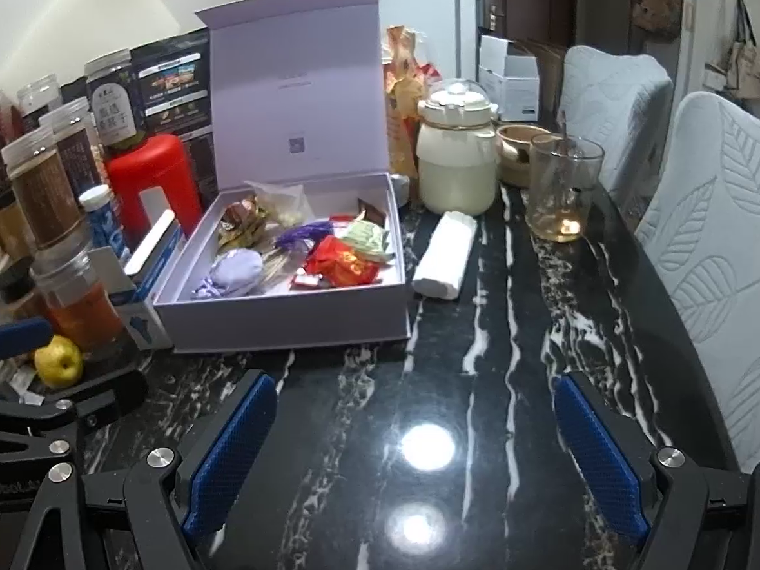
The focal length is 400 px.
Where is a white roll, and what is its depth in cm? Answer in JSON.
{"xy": [447, 255], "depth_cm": 39.5}
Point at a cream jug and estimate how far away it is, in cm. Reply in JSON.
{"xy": [457, 158], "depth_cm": 43.2}
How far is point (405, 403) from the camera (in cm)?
27.8
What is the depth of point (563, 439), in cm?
24.5
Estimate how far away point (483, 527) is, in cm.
19.8
